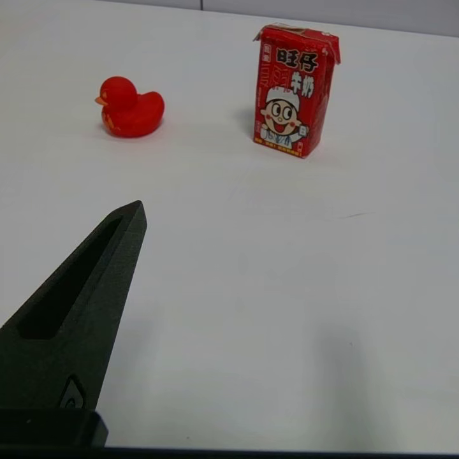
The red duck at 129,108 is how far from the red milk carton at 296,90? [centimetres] Looks like 13.3 cm.
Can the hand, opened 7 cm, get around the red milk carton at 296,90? yes
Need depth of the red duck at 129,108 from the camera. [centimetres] Around 32.7 cm.
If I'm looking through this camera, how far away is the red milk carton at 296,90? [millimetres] The camera is 305 mm from the red milk carton at 296,90.
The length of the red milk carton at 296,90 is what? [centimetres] Approximately 9.1 cm.
